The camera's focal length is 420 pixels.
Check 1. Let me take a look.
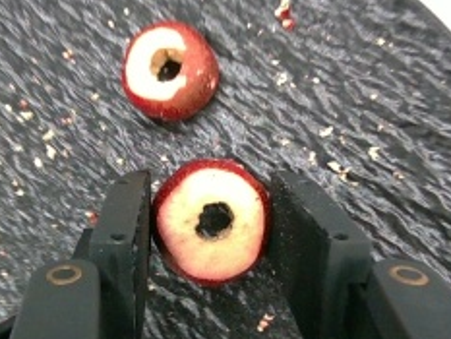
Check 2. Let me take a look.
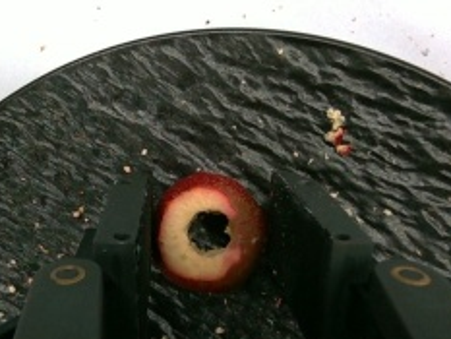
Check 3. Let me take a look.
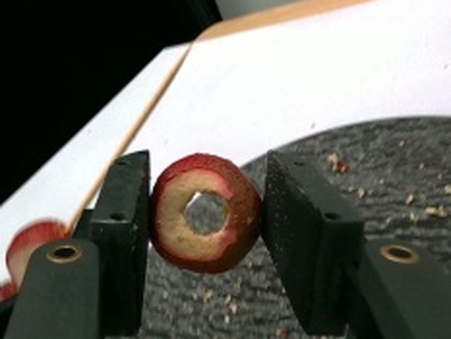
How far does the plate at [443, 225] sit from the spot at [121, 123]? Looks like 376 mm.
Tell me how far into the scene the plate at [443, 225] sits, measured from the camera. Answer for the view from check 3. Close to 174 mm.
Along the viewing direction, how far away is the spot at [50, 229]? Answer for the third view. It's roughly 161 mm from the lens.
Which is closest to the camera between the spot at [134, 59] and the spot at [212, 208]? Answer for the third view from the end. Should be the spot at [212, 208].
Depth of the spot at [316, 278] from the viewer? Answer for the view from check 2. Approximately 75 mm.
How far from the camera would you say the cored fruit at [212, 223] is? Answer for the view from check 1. About 98 mm.
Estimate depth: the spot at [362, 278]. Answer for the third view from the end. Depth: 74 mm.
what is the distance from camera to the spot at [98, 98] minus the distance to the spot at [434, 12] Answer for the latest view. That's about 1109 mm.
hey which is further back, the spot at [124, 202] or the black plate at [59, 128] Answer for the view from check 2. The black plate at [59, 128] is deeper.
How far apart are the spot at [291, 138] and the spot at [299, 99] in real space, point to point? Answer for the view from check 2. They're about 11 mm apart.
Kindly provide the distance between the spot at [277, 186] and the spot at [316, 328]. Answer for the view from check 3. Close to 31 mm.
